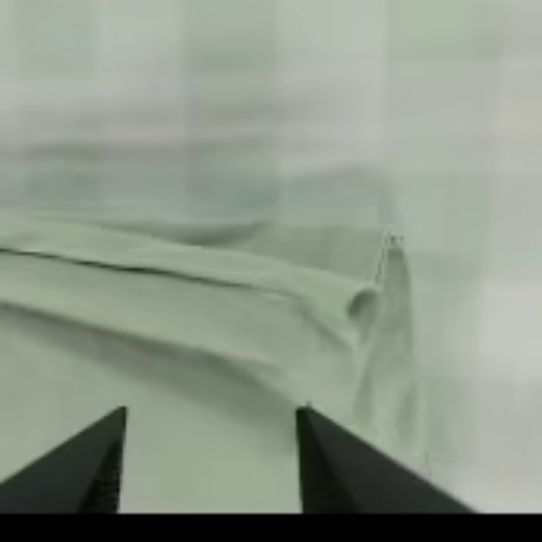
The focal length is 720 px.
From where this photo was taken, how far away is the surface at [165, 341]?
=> Approximately 33.1 centimeters.
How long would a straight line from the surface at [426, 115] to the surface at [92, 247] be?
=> I'd say 15.6 centimeters.
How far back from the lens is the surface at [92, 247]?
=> Roughly 32.7 centimeters.
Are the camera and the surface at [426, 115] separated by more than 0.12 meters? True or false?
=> true
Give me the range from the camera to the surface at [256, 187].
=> 29.8 centimeters or so.
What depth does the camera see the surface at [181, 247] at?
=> 31.5 centimeters from the camera.
